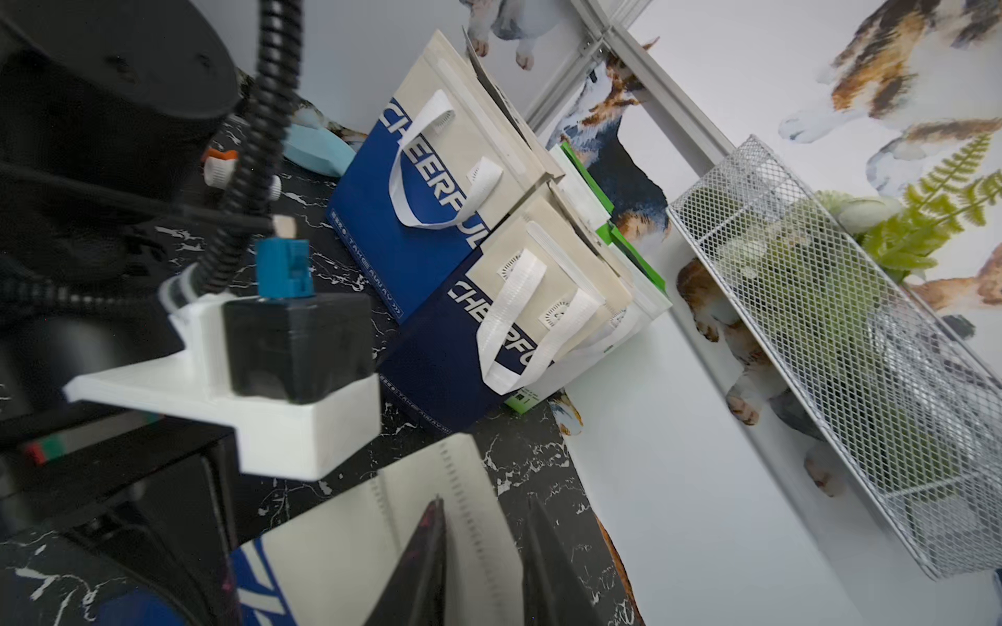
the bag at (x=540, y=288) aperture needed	12cm
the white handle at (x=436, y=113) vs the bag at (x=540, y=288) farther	the white handle
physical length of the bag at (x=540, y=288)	26cm
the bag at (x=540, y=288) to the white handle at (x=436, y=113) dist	22cm
